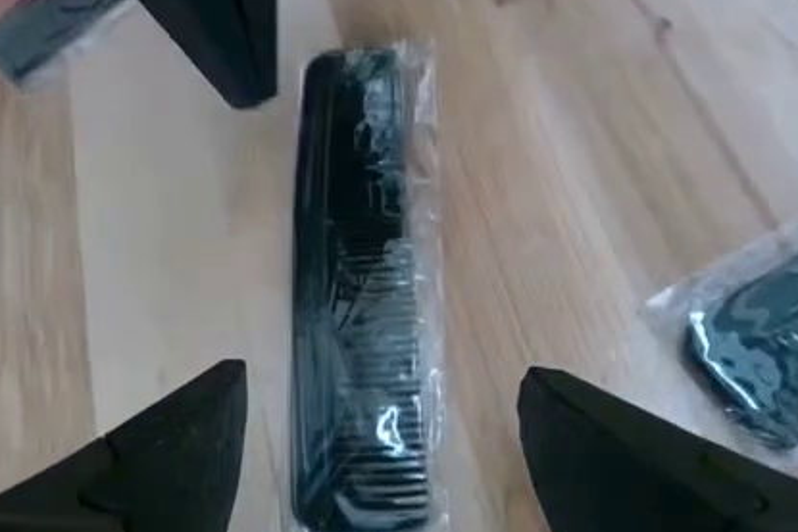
> What's the distance between the gripper's fingertips and the wrapped black comb?
[A] 7.8 cm
[B] 4.4 cm
[C] 13.9 cm
[B] 4.4 cm
